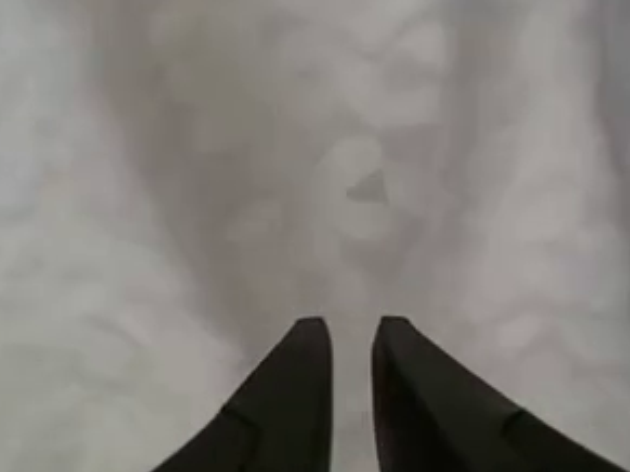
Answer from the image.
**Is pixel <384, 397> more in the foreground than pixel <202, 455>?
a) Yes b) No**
b) No

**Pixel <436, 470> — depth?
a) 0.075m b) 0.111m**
a) 0.075m

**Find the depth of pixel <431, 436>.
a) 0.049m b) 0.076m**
b) 0.076m

